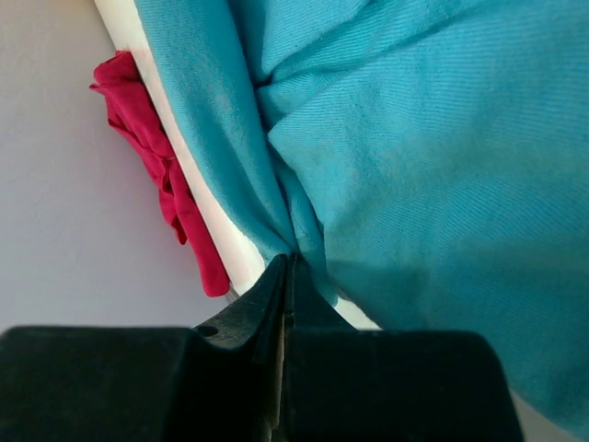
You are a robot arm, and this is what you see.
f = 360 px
Query: is the camera less than 10 centimeters away from the surface at (x=390, y=69)
Yes or no?
Result: Yes
Query: Depth check: which is nearer the camera, the surface at (x=214, y=305) or the surface at (x=421, y=304)?
Result: The surface at (x=421, y=304)
Query: Which one is more distant from the lens: the surface at (x=211, y=113) or the surface at (x=526, y=148)?
Result: The surface at (x=211, y=113)
Query: Depth check: is the surface at (x=329, y=29) in front of the surface at (x=16, y=319) from the camera's point of view? Yes or no?
Result: Yes
Query: how far away is the surface at (x=526, y=148) from the surface at (x=390, y=69)
A rough figure will do.
Result: 3 centimeters
Query: Tell me the distance between the surface at (x=421, y=304) and the surface at (x=329, y=29). A rough figure will do.
Result: 7 centimeters
